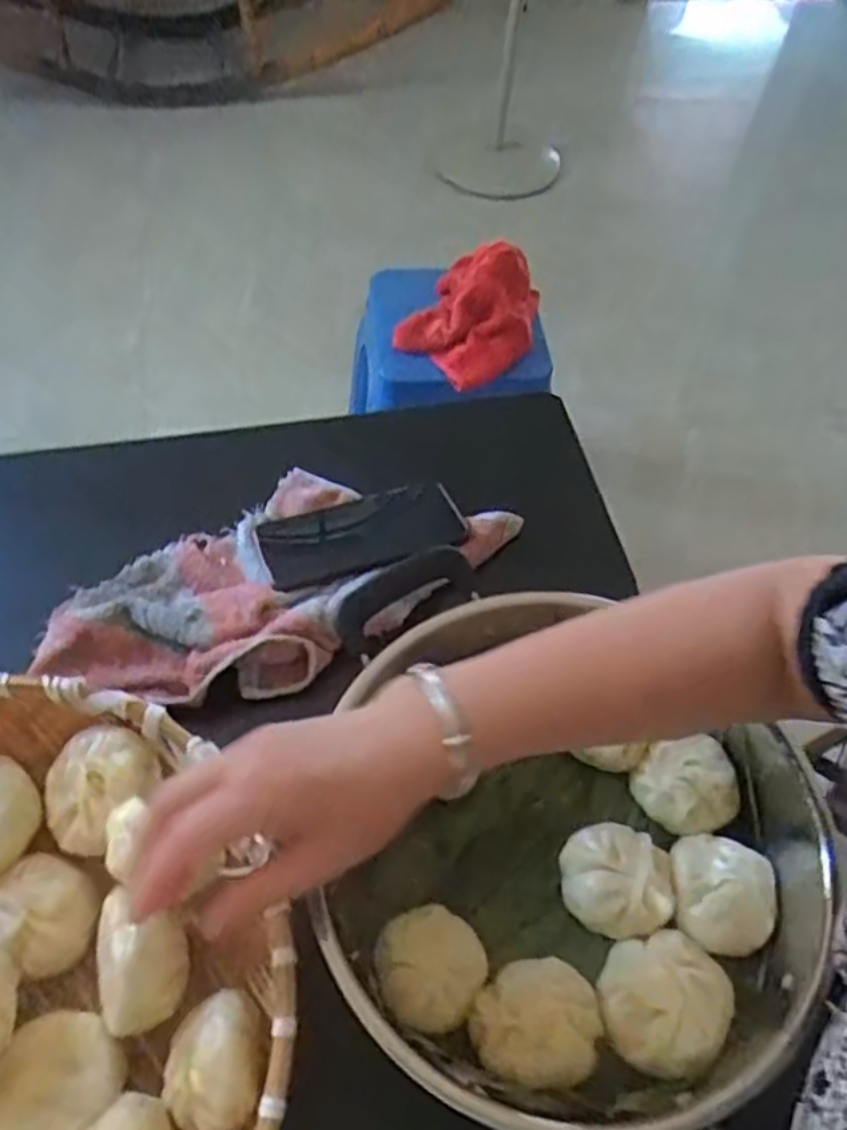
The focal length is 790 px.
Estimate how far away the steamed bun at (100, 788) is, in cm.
48.0
